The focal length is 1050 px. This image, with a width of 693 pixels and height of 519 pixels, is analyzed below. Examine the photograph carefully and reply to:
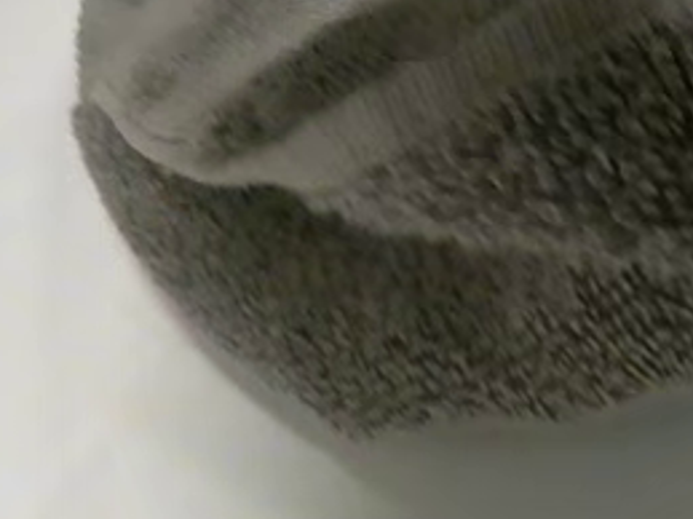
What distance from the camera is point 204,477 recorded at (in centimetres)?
29.5

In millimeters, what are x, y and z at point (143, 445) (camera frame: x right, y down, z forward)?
(-57, 52, 310)

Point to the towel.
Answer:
(482,167)

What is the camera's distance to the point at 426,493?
0.865 ft

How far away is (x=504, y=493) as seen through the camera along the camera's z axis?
0.255 m

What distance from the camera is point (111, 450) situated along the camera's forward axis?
12.34 inches

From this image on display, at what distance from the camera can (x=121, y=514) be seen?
0.298m

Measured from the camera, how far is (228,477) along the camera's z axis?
0.291 metres

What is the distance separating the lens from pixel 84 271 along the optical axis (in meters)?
0.366

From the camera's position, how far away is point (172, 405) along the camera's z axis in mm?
316
